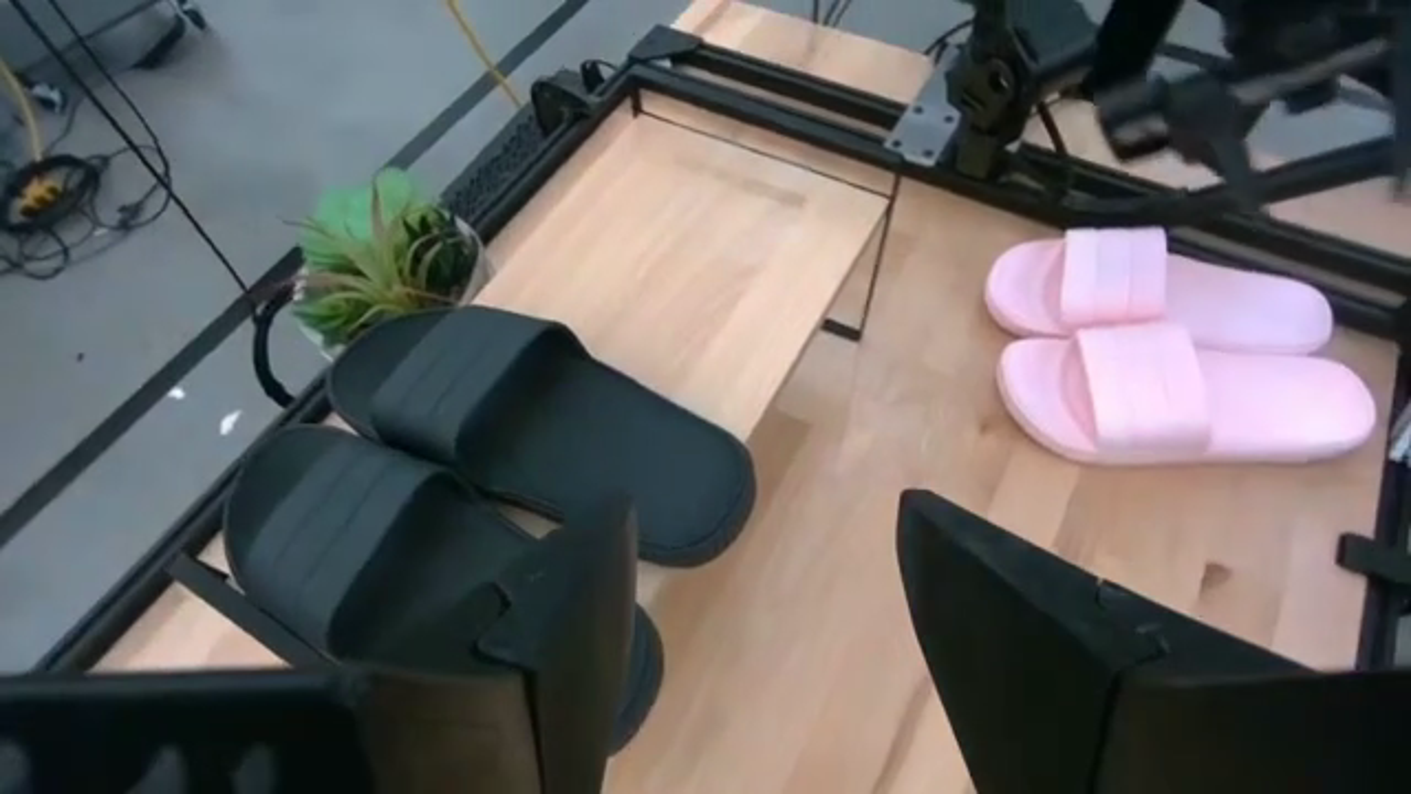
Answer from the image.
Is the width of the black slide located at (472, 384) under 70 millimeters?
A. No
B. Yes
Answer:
A
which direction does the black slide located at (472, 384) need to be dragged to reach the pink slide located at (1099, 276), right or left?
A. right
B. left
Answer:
A
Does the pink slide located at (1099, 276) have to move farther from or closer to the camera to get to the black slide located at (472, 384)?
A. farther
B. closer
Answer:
B
